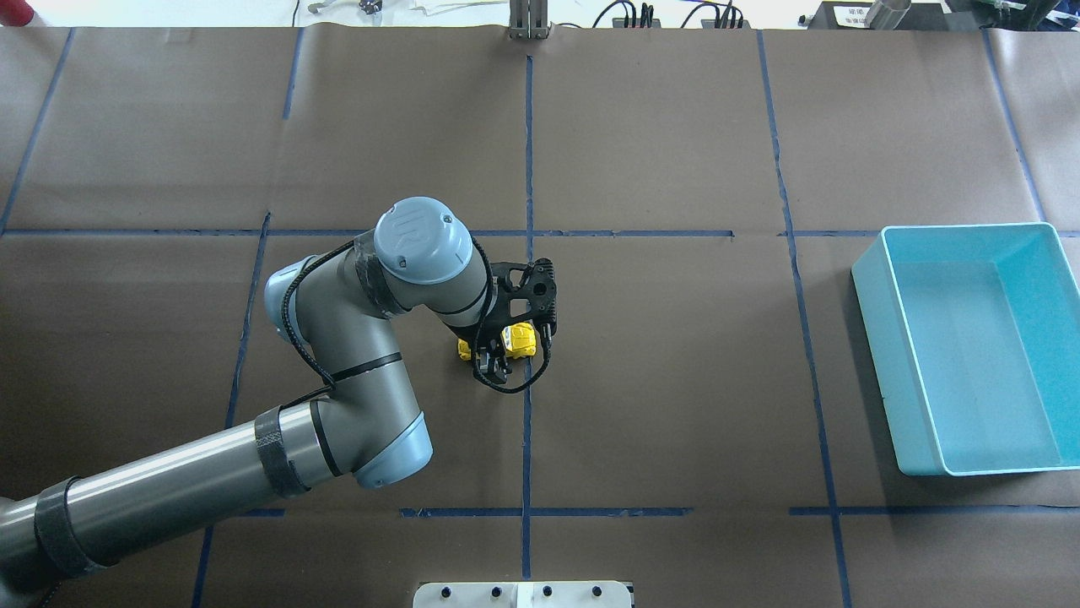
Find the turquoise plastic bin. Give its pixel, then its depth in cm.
(973, 330), 83.9 cm
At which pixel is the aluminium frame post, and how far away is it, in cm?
(528, 19), 99.0 cm
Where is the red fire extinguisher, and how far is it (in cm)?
(13, 13), 114.1 cm
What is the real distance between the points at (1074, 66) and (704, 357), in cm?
87.1
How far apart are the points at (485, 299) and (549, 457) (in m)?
0.28
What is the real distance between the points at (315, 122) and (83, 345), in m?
0.47
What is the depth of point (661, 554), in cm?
73.9
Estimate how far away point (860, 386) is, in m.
0.82
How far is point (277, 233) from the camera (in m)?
0.89
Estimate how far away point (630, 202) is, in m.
0.92
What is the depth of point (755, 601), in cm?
72.1
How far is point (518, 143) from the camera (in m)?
0.95
